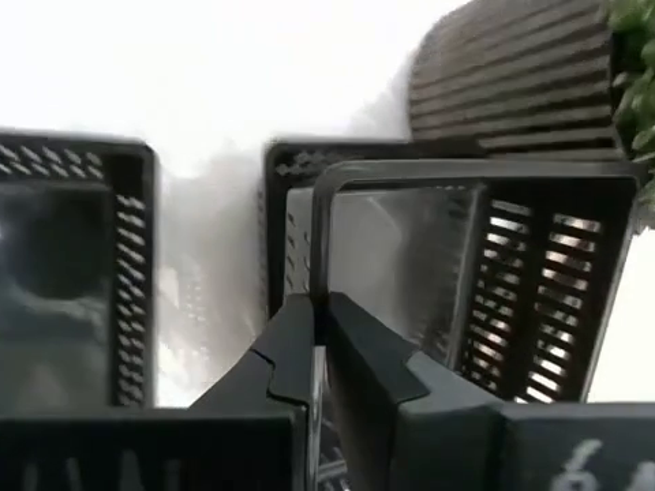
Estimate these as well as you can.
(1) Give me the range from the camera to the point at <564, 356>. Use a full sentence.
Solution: The point at <564, 356> lies at roughly 17.9 cm from the camera.
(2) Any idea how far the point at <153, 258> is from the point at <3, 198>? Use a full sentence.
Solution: The 3D distance between the point at <153, 258> and the point at <3, 198> comes to 7.9 cm.
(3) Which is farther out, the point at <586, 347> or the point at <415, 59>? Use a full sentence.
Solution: Of the pair the point at <586, 347> and the point at <415, 59>, the one farther out is the point at <415, 59>.
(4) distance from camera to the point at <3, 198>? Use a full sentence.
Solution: Measured from the camera, the point at <3, 198> is 17.7 cm away.
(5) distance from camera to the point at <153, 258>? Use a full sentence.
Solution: The range from the camera to the point at <153, 258> is 16.2 cm.
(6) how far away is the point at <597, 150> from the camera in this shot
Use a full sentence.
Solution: As far as I can tell, the point at <597, 150> is 16.9 cm from the camera.
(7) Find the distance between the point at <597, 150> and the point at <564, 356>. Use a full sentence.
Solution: The distance separating the point at <597, 150> and the point at <564, 356> is roughly 7.8 cm.
